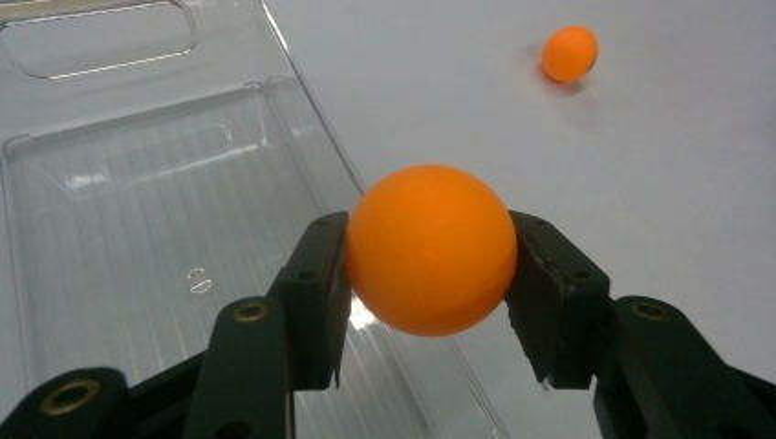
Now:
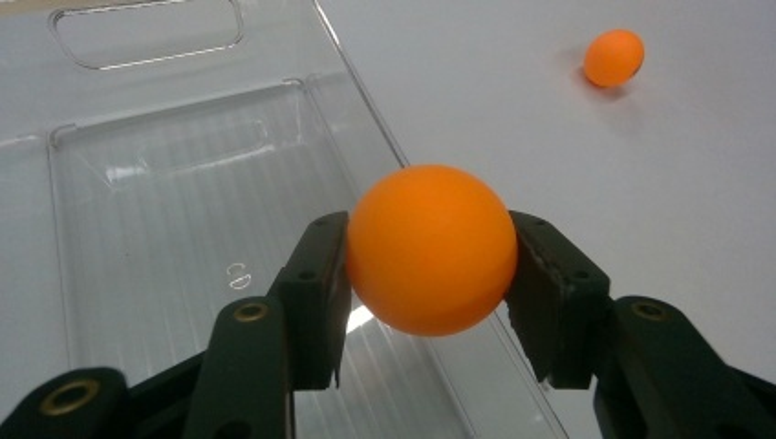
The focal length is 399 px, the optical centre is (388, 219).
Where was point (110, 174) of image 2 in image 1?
[69, 183]
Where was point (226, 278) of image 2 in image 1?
[186, 284]
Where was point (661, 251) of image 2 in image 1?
[616, 240]
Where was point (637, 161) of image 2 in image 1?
[594, 154]
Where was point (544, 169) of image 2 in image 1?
[504, 164]
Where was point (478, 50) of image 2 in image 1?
[439, 49]
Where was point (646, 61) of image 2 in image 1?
[603, 56]
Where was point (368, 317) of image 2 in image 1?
hidden
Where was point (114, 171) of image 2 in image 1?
[73, 179]
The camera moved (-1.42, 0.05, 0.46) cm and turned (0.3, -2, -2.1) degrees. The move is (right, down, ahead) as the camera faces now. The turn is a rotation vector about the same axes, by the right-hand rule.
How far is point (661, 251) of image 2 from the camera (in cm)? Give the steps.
In image 1: (616, 240)
Lens distortion: small
Corrected for the turn = (616, 240) rotated by (-0.3, 2, 2.1) degrees = (634, 251)
Parallax in x = 634 - 661 = -27 px
Pixels from centre = 634 - 388 = 246 px
Depth = (focal length × move right - pixels from centre × move ahead) / parallax = (399 × (-1.42) - 246 × 0.46) / (-27) = (-566.58 - 113.16) / (-27) = -679.74 / (-27) = 25.2 cm
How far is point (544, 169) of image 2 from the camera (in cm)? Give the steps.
In image 1: (504, 164)
Lens distortion: small
Corrected for the turn = (504, 164) rotated by (-0.3, 2, 2.1) degrees = (521, 170)
Parallax in x = 521 - 544 = -23 px
Pixels from centre = 521 - 388 = 133 px
Depth = (focal length × move right - pixels from centre × move ahead) / parallax = (399 × (-1.42) - 133 × 0.46) / (-23) = (-566.58 - 61.18) / (-23) = -627.76 / (-23) = 27.3 cm
